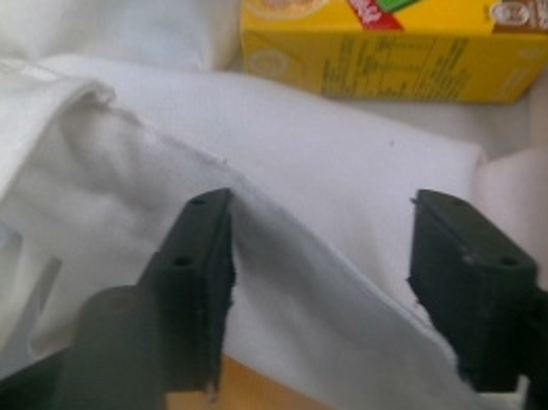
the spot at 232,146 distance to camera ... 142 mm
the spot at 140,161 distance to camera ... 117 mm
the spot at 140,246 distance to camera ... 119 mm
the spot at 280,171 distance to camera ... 140 mm
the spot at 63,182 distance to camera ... 116 mm
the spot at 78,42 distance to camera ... 175 mm
